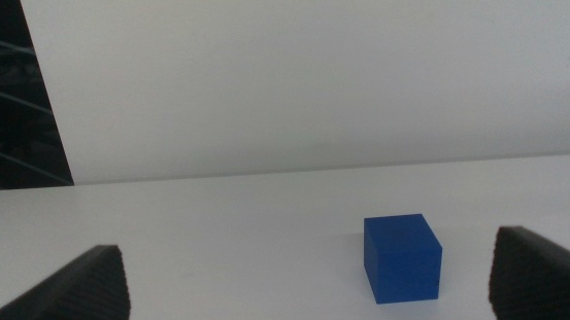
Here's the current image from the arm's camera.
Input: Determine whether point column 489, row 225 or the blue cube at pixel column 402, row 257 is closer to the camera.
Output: the blue cube at pixel column 402, row 257
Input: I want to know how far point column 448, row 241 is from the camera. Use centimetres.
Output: 44.4 cm
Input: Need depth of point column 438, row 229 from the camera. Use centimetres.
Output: 46.3 cm
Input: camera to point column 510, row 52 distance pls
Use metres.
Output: 0.583 m
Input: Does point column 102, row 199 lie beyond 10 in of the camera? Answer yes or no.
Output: yes
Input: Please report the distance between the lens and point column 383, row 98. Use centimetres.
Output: 60.5 cm
